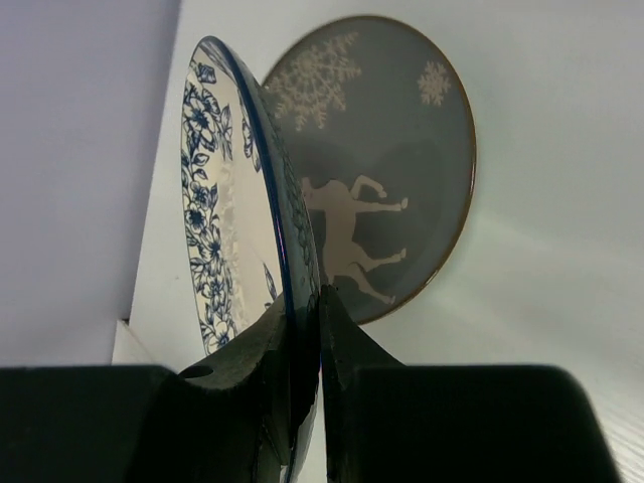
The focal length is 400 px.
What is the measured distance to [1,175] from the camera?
0.429m

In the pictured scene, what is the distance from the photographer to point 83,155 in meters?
0.474

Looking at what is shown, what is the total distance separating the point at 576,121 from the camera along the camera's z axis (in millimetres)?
205

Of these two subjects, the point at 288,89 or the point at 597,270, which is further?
the point at 288,89

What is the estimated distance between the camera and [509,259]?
0.742 feet

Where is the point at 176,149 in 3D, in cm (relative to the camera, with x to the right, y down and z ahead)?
(-17.7, -11.4, 47.6)

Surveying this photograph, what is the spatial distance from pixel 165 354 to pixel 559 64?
0.490 meters

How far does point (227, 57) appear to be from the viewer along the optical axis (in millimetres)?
136

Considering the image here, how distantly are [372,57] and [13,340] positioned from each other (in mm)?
554

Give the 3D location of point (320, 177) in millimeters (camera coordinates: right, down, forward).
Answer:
(-3, -49, 294)

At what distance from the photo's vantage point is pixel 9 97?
1.338ft

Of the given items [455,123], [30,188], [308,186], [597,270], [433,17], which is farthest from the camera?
[30,188]

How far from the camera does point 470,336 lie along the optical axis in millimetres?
241

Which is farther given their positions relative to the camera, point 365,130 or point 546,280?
point 365,130

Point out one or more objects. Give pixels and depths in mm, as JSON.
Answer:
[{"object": "round grey deer-pattern plate", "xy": [403, 151], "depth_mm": 245}]

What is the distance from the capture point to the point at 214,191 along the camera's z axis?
225 mm

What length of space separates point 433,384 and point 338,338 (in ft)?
0.202

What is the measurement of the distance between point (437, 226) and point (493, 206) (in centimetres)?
3.6
